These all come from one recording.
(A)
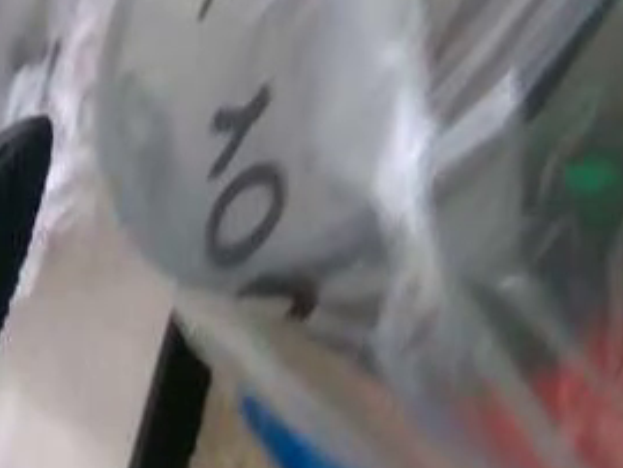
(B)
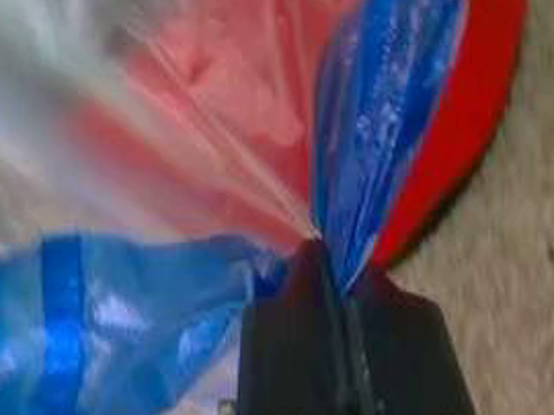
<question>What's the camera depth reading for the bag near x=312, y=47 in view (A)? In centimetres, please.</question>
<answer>21.5 centimeters</answer>
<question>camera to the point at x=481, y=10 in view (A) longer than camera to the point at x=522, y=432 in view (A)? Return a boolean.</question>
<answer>false</answer>
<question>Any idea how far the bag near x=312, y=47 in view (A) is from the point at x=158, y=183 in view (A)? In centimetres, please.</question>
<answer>6.7 centimeters</answer>
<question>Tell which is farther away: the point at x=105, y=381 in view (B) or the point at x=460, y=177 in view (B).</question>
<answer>the point at x=460, y=177 in view (B)</answer>
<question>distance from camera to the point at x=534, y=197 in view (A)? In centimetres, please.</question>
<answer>19.6 centimeters</answer>
